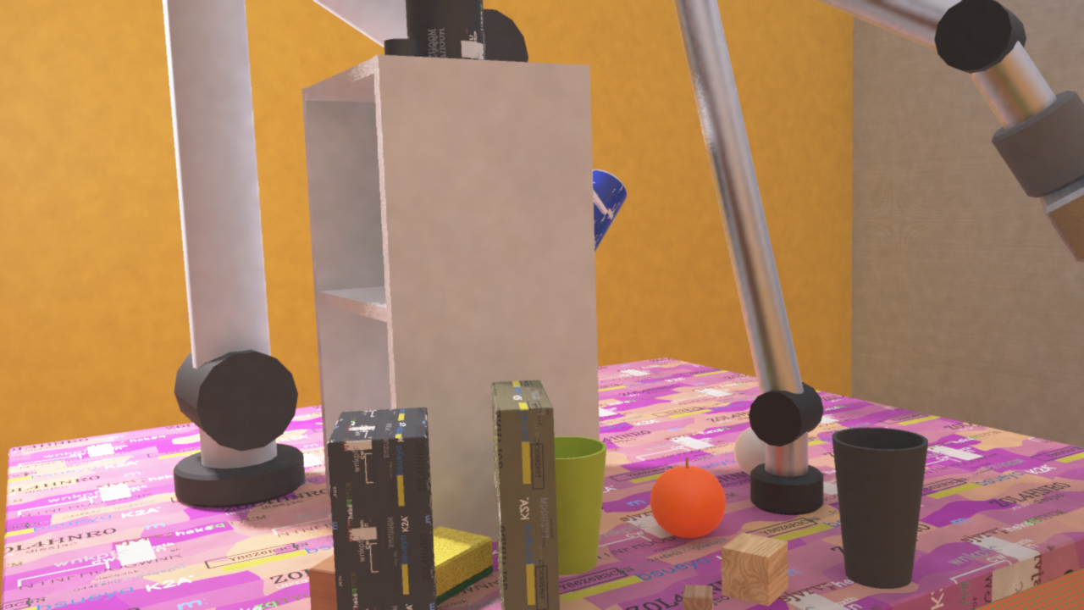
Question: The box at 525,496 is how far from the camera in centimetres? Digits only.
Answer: 63.2

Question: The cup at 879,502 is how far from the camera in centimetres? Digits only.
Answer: 70.5

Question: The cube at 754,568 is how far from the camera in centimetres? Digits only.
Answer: 69.9

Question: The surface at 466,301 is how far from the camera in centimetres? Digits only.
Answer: 81.4

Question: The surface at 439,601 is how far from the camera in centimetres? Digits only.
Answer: 71.6

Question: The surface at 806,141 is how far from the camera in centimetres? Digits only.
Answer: 472.1

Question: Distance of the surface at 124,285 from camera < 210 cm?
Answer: No

